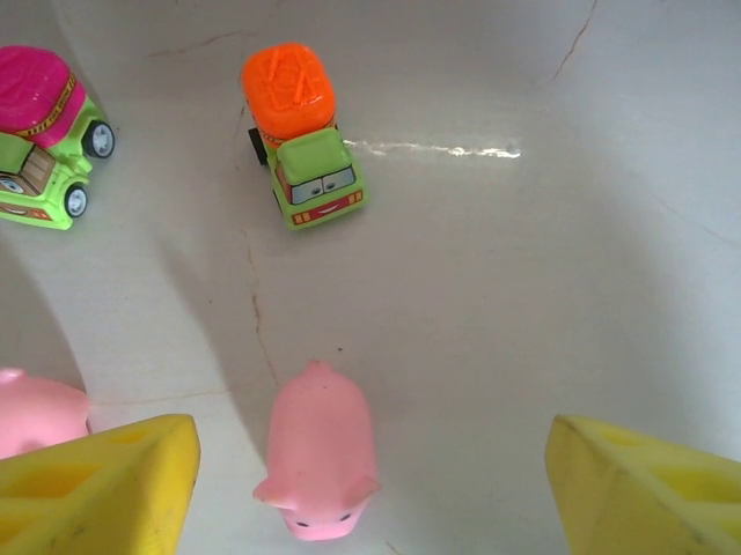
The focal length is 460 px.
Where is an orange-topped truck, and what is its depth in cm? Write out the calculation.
Pixel: (317, 179)
Endpoints: (269, 47), (328, 220)
Span in the image = sqrt((328 - 269)^2 + (220 - 47)^2) = 183 px
Physical span ≈ 5.5 cm
Depth = focal length * physical span / span in the image = 460 * 5.5 / 183 = 13.8 cm
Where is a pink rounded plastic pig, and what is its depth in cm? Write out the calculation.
Pixel: (320, 482)
Endpoints: (269, 441), (375, 465)
Span in the image = sqrt((375 - 269)^2 + (465 - 441)^2) = 109 px
Physical span ≈ 3.0 cm
Depth = focal length * physical span / span in the image = 460 * 3.0 / 109 = 12.7 cm
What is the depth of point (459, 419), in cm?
14.7
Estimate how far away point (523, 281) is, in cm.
15.8
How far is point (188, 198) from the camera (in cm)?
16.2
